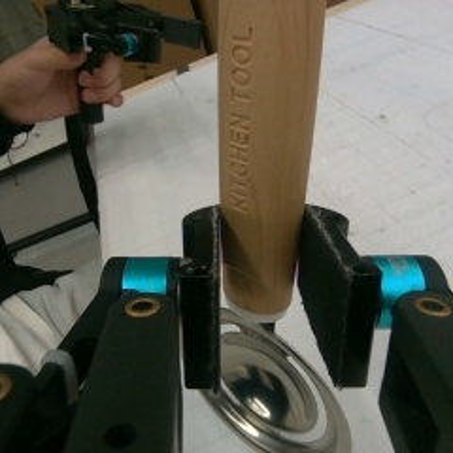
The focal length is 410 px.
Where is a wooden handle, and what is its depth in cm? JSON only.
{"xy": [270, 29], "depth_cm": 7.8}
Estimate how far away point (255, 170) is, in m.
0.090
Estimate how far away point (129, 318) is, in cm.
6.2
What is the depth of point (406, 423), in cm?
6.6
